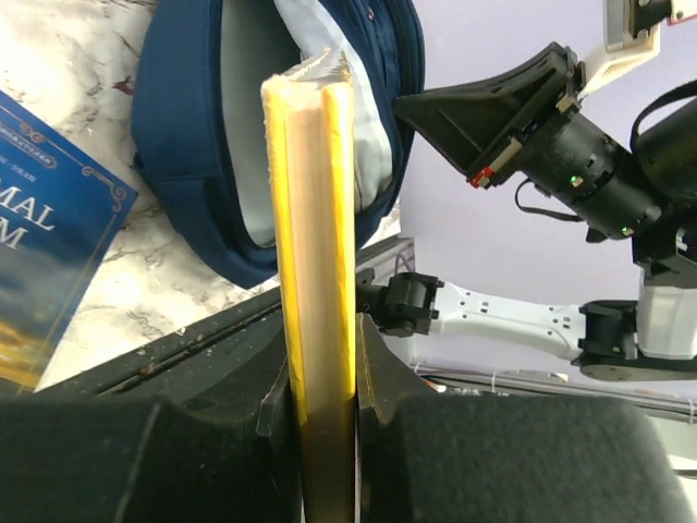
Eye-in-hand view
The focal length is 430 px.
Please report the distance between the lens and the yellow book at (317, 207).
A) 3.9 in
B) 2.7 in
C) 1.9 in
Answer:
B) 2.7 in
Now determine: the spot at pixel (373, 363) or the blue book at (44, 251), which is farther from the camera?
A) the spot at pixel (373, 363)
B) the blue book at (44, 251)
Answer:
B) the blue book at (44, 251)
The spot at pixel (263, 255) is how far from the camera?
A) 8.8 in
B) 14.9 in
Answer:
B) 14.9 in
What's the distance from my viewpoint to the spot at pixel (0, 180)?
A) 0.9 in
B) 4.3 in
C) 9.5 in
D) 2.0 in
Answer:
C) 9.5 in
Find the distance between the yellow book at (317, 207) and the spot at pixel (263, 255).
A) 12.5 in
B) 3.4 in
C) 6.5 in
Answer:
A) 12.5 in
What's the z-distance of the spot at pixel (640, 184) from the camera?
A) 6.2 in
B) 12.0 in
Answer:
B) 12.0 in
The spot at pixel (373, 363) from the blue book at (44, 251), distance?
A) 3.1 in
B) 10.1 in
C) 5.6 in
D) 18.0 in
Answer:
B) 10.1 in
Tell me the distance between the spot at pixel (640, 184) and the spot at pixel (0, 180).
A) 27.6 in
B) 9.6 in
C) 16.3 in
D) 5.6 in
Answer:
C) 16.3 in
